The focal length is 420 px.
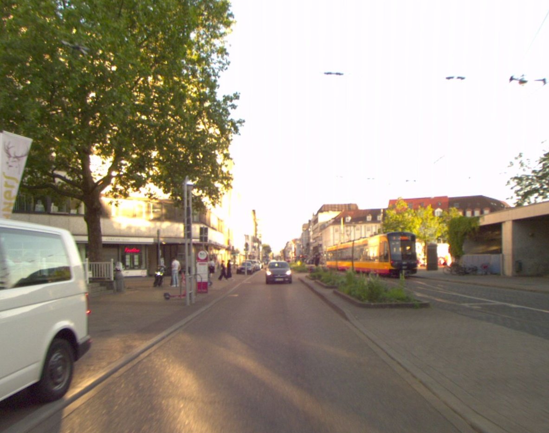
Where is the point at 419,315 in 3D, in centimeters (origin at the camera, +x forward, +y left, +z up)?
(1079, -375, -260)

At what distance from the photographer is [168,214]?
41.6m

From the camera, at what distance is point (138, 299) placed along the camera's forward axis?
17.2 metres

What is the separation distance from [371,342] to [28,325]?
5942 millimetres

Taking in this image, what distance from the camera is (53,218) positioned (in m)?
30.7

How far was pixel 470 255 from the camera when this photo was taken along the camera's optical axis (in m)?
36.2

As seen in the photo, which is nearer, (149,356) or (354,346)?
(149,356)

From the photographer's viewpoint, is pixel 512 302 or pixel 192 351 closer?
pixel 192 351

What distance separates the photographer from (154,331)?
31.5ft

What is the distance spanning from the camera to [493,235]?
37.9 metres

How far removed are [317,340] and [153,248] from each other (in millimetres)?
34521

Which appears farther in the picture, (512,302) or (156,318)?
(512,302)

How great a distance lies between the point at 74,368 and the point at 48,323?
0.80 m

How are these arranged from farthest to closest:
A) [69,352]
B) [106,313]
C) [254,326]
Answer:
[106,313] > [254,326] > [69,352]

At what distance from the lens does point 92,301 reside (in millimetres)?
16178

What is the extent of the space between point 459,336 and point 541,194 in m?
31.9

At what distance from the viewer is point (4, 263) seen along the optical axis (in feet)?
12.6

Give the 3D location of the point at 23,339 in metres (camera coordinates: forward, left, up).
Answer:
(3.86, 2.38, -1.17)

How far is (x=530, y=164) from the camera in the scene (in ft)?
120

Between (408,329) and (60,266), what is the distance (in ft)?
23.1

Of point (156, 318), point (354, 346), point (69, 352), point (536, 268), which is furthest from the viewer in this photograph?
point (536, 268)

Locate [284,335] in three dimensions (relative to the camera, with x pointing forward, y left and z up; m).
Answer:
(8.80, -0.20, -2.58)

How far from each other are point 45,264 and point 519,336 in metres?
7.96
